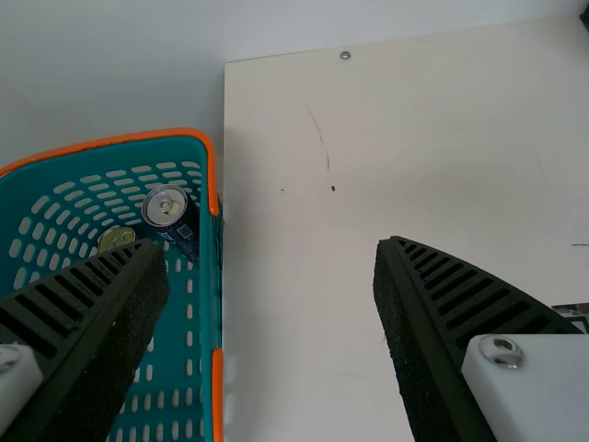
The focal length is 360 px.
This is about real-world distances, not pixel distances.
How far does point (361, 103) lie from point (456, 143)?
0.124m

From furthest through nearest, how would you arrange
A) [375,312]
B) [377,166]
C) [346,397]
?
[377,166]
[375,312]
[346,397]

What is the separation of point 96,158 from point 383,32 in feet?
1.330

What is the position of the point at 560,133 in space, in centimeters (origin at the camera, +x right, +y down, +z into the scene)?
(30.5, -9.3, 40.7)

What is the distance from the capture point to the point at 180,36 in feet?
1.528

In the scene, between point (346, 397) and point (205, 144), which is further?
point (205, 144)

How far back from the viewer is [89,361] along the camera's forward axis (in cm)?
7.3

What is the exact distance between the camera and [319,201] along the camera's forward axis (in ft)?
1.326

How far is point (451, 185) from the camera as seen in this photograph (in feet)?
1.296

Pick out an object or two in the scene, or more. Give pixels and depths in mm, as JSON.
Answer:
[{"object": "basket", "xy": [211, 276], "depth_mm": 318}]

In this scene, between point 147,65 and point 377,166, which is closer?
point 377,166

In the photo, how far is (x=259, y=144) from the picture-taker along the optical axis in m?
0.445

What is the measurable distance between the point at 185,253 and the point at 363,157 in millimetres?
258

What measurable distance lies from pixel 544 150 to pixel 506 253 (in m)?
0.137

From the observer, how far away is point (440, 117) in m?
0.433

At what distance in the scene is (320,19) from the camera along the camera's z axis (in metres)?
0.460

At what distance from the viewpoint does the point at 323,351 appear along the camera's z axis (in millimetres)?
339

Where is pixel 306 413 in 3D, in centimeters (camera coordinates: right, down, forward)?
(1.0, 17.7, 31.9)
